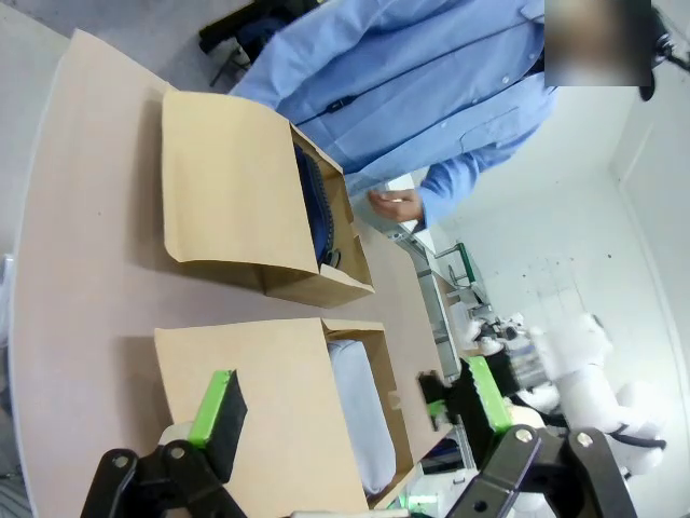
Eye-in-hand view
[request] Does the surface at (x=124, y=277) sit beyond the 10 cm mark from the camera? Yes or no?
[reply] yes
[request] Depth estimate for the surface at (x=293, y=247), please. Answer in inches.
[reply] 17.4 in from the camera.
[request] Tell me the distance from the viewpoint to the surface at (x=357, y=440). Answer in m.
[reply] Estimated at 0.437 m.
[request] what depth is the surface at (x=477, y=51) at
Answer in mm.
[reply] Somewhere near 562 mm.
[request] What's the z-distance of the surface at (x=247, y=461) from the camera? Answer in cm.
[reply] Its depth is about 28.9 cm.
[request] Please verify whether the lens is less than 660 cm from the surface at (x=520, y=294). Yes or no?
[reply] yes
